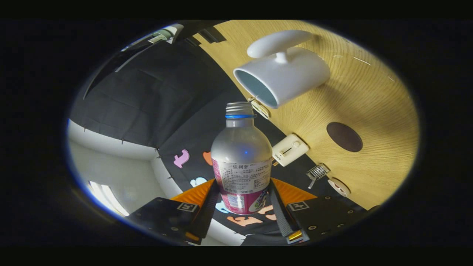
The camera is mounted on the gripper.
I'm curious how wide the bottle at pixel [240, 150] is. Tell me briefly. The true width of the bottle at pixel [240, 150] is 5.6 centimetres.
